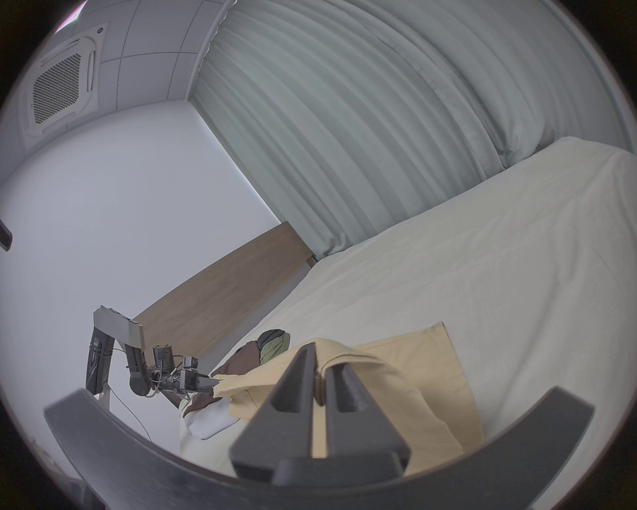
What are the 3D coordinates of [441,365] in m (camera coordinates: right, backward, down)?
(0.182, -0.193, 0.161)

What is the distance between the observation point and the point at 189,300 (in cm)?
85.3

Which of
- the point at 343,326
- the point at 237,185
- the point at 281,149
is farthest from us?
the point at 237,185

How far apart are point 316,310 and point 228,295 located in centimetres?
65.4

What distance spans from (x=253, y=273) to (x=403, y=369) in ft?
3.640

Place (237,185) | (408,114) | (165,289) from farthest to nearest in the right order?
(237,185) > (165,289) > (408,114)

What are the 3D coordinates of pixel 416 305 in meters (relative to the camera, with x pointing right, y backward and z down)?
(0.224, -0.349, 0.112)

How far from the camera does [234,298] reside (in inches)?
40.11

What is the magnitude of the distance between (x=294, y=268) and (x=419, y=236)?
0.962m

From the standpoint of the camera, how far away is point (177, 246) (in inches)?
37.75

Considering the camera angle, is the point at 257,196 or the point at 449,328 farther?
the point at 257,196

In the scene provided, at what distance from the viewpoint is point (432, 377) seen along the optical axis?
0.186 meters

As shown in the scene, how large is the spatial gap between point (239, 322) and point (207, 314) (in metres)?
0.201

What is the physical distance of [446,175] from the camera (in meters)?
0.759

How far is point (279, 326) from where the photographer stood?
0.747 m

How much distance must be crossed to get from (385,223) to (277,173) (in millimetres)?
896

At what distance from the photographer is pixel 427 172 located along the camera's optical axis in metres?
0.788

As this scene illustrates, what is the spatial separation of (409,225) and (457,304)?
0.680m

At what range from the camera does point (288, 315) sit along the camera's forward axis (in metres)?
0.807

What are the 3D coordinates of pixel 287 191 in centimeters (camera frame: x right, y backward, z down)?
(-24.3, -131.5, -51.7)

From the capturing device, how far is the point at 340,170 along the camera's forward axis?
1.034 m

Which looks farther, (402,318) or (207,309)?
(207,309)
